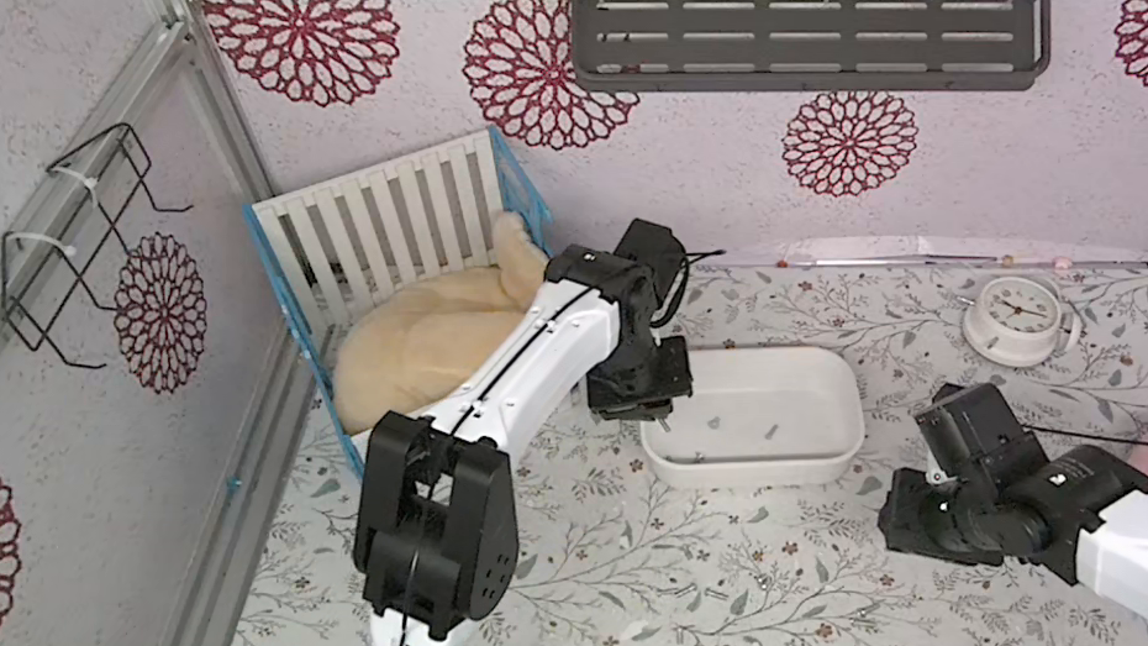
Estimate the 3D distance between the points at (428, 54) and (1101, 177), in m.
0.842
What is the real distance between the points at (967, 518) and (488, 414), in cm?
35.9
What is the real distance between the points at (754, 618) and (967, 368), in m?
0.426
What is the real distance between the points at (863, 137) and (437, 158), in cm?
51.9
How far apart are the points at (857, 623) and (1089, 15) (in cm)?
70.5
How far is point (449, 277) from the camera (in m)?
1.192
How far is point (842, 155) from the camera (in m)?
1.175
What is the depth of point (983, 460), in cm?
64.1
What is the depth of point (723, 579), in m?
0.951
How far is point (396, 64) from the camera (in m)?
1.054
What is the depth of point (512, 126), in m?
1.120
